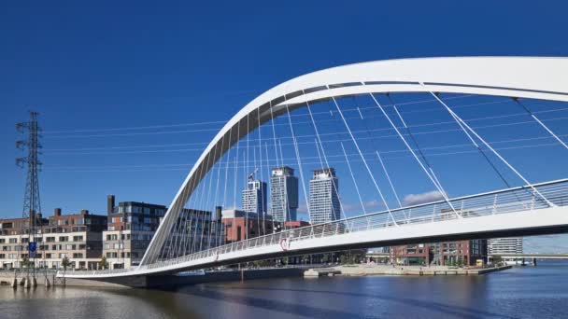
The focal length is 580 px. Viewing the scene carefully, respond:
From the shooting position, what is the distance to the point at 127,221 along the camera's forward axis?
79125 millimetres

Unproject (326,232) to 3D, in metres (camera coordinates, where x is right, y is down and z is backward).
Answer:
(1.67, 2.89, -22.86)

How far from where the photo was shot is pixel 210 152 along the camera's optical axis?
39031mm

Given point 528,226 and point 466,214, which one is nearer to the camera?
point 528,226

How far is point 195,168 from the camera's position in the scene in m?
40.8

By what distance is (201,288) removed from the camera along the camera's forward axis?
55.3 metres

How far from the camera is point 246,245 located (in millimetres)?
28875

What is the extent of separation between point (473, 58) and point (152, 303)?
31892 mm

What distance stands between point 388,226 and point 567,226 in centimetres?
621

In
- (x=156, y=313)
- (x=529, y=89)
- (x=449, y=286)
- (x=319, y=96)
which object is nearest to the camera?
(x=529, y=89)

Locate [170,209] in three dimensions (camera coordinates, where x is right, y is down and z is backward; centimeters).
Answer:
(-876, 386, -4484)

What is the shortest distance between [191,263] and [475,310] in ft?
58.4

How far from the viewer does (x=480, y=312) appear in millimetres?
34219

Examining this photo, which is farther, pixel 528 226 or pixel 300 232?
pixel 300 232

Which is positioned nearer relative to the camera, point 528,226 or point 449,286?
point 528,226

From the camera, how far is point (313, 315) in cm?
3322

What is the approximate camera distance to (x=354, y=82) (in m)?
22.5

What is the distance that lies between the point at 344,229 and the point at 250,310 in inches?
681

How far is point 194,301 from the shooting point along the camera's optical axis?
42.0m

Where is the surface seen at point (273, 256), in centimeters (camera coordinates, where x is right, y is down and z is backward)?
(-49, 438, -2630)

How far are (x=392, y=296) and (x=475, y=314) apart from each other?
14020 mm

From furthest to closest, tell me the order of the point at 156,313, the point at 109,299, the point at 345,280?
1. the point at 345,280
2. the point at 109,299
3. the point at 156,313

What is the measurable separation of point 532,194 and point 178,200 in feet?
109
